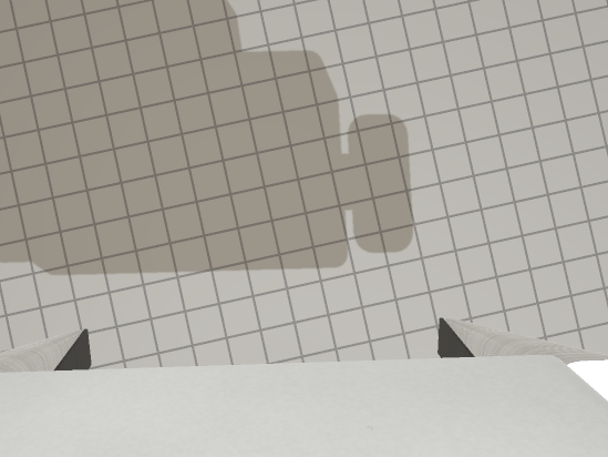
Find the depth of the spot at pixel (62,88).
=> About 21 cm
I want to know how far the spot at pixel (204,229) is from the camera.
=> About 21 cm
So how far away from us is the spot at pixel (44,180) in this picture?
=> About 21 cm
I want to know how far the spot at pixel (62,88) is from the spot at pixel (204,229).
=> About 8 cm
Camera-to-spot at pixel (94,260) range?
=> About 21 cm
